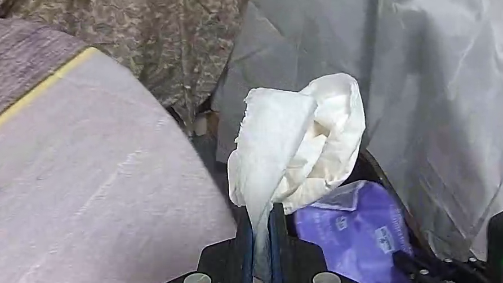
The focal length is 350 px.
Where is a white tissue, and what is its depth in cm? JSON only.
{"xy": [299, 141], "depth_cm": 12.6}
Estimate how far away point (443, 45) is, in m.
0.368
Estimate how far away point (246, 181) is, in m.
0.123
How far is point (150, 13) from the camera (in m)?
0.747
